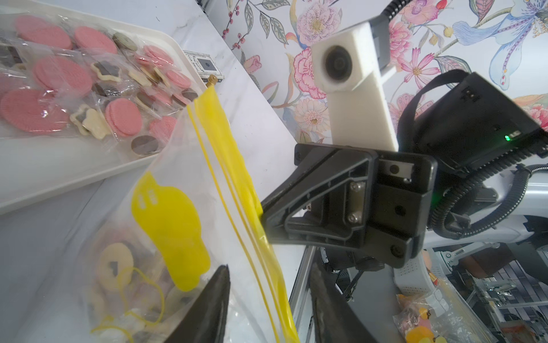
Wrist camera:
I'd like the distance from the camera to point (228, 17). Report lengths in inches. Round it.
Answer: 26 inches
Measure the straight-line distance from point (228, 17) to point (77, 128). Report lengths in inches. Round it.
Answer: 25 inches
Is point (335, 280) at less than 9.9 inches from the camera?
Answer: Nope
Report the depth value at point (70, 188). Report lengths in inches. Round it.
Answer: 7 inches
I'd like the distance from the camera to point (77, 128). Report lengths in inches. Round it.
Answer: 8 inches
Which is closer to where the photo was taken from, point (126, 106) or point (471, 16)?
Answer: Point (126, 106)
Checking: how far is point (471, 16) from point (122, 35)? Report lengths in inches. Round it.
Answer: 28 inches
